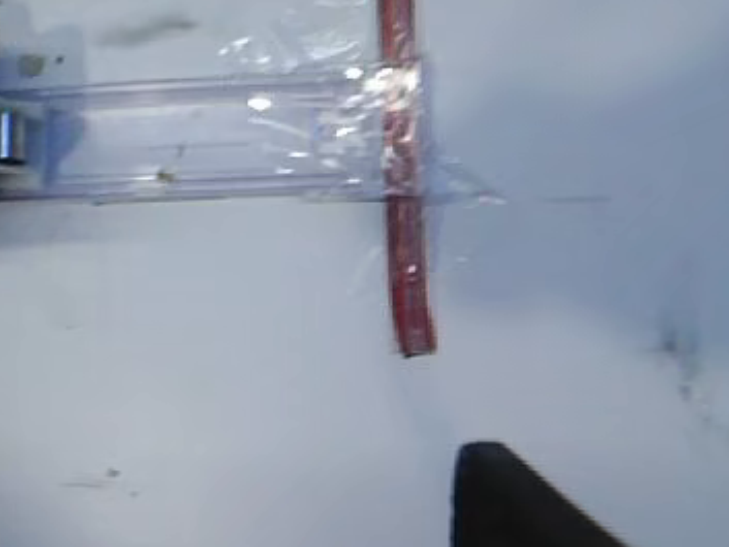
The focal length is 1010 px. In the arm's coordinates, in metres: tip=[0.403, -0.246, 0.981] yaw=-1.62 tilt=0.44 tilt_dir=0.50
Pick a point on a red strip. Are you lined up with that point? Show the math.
Red strip: pixel (414, 281)
Where the gripper would land: (359, 352)
Offset right in the image: about 0.015 m
Offset up in the image: about 0.021 m
Image right, in the arm's axes = (cos(yaw), sin(yaw)) = (cos(-1.62), sin(-1.62)) = (-0.049, -0.999)
Image up, in the arm's axes = (-sin(yaw), cos(yaw)) = (0.999, -0.049)
Move = offset right * image right + offset up * image up = 0.015 * (-0.049, -0.999) + 0.021 * (0.999, -0.049) = (0.020, -0.016) m
New position = tip + move = (0.403, -0.246) + (0.020, -0.016) = (0.423, -0.262) m
Distance to move = sqrt(0.020^2 + (-0.016)^2) = 0.026 m
Lined up (within 0.02 m)? 0.026 >= 0.02, so no
